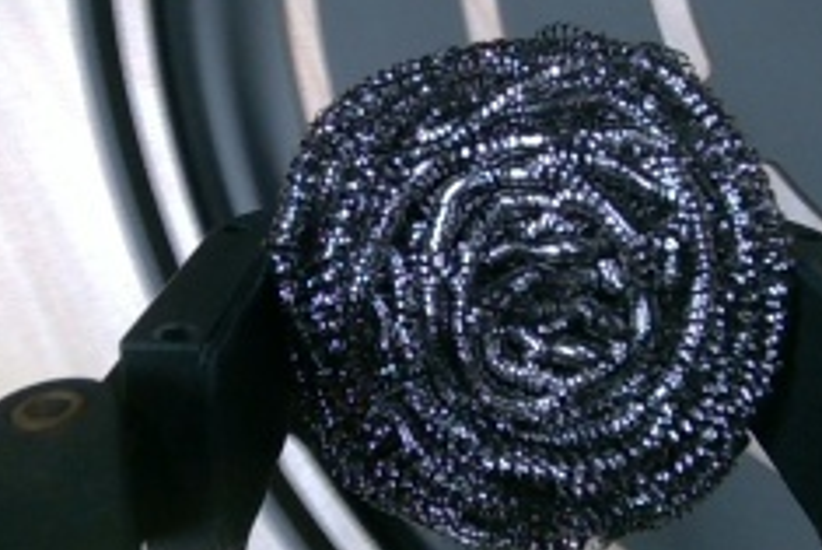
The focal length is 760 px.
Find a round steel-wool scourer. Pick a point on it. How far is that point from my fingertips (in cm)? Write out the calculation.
Where the fingertips would meet: pixel (496, 247), depth ≈ 11.2 cm
Round steel-wool scourer: pixel (526, 243), depth ≈ 6.5 cm
Ahead = object depth - fingertip depth = 6.5 - 11.2 = -4.7 cm
Right of the fingertips ≈ -0.1 cm
Down from the fingertips ≈ -0.3 cm
Total distance = sqrt(ahead^2 + right^2 + down^2) = sqrt((-4.7)^2 + (-0.1)^2 + (-0.3)^2) = 4.7 cm
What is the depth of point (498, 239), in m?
0.066
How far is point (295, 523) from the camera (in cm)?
17.2
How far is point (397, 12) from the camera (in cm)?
17.0
